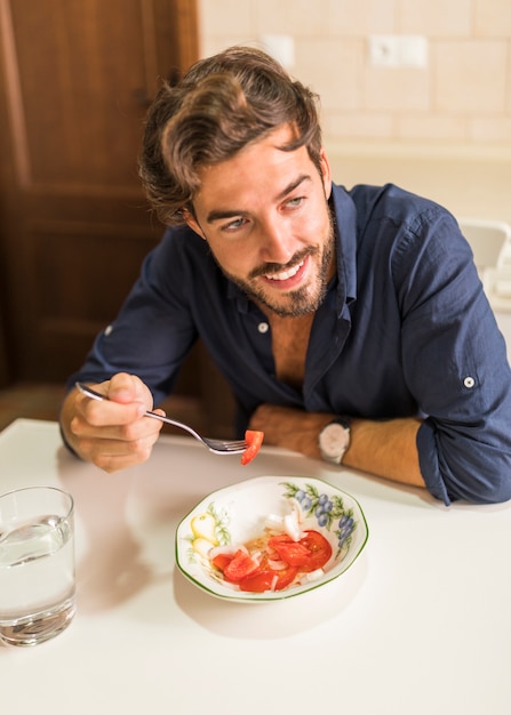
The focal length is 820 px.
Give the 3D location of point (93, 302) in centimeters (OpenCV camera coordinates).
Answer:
(-66, -23, 333)

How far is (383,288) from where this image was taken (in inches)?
50.8

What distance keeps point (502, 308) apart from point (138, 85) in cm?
167

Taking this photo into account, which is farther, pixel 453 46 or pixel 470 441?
pixel 453 46

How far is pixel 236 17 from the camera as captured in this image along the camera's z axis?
2434 millimetres

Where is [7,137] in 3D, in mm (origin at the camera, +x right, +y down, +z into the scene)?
(-943, -836, 3113)

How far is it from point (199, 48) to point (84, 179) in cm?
81

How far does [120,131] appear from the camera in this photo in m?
2.99

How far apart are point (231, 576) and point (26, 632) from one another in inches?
9.5

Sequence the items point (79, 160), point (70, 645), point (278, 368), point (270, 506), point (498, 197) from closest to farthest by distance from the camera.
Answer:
1. point (70, 645)
2. point (270, 506)
3. point (278, 368)
4. point (498, 197)
5. point (79, 160)

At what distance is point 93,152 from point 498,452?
7.57ft

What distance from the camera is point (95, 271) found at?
3262mm

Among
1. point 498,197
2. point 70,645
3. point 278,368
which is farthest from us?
point 498,197

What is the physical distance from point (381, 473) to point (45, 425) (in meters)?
0.58

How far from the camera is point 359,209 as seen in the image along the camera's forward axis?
136 centimetres

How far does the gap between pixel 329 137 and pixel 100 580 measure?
70.4 inches

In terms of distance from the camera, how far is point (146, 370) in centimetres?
147

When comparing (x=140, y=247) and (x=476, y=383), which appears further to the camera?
(x=140, y=247)

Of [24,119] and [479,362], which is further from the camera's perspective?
[24,119]

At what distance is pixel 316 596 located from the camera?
953 mm

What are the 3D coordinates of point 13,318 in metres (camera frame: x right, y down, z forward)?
(-1.02, -0.17, 3.46)

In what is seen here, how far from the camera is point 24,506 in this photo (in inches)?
39.4

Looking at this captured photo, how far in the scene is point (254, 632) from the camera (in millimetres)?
906
